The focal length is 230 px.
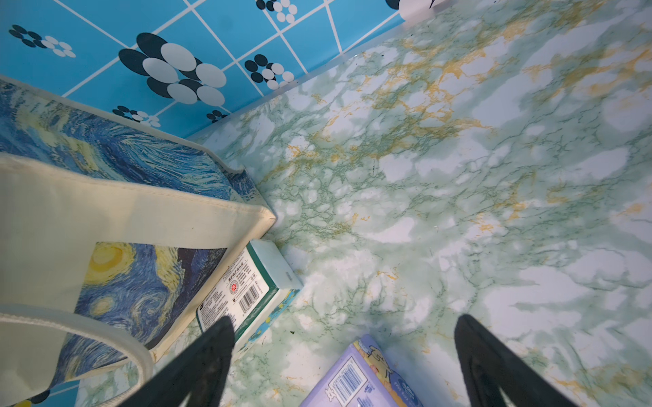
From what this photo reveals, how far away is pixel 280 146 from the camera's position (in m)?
0.430

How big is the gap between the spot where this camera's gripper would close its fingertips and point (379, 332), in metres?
0.215

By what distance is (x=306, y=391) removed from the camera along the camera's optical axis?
29.7 cm

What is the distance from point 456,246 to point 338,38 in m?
0.399

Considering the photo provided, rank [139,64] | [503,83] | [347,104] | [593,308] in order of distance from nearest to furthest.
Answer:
[593,308], [503,83], [347,104], [139,64]

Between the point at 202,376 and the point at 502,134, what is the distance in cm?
34.2

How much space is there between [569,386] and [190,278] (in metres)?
0.432

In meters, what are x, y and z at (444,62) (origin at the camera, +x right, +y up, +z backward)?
(0.154, 0.187, -0.333)

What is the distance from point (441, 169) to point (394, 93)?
5.49 inches

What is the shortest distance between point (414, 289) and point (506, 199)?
142 mm

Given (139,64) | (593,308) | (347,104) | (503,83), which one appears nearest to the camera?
(593,308)

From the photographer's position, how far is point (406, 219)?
11.75 inches

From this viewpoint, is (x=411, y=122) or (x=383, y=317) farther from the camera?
(x=411, y=122)

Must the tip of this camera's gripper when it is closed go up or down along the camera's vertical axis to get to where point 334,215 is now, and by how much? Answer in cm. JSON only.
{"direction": "up", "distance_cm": 2.7}

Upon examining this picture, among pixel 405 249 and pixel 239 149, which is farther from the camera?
pixel 239 149

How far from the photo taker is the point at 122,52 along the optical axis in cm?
42.4

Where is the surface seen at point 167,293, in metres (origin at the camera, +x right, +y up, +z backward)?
(-0.226, -0.116, -0.299)

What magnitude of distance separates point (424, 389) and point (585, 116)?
1.073 feet

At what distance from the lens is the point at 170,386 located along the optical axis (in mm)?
61

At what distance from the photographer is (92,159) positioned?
21.9 cm

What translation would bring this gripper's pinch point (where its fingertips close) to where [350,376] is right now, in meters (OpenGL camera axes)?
(0.011, -0.113, -0.130)

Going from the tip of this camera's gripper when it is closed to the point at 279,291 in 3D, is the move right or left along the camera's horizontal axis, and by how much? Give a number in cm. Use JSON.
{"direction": "left", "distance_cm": 7.7}

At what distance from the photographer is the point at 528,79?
28.0cm

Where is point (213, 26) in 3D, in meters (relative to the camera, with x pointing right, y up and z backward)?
(-0.221, 0.284, -0.400)

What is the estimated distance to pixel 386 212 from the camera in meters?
0.311

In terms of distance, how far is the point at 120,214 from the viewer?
0.746 ft

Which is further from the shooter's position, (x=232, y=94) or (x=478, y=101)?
(x=232, y=94)
